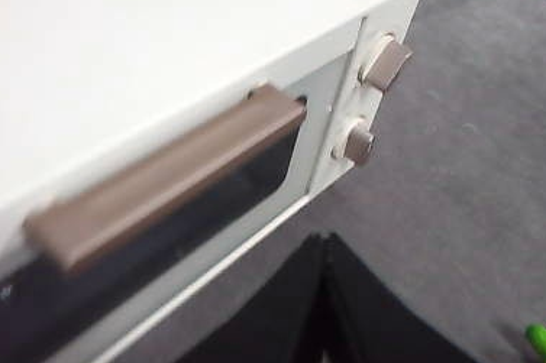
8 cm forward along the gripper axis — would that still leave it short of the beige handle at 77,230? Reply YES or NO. YES
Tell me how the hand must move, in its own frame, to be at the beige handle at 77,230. 9.2 cm to the left, 5.3 cm down, 11.2 cm forward.
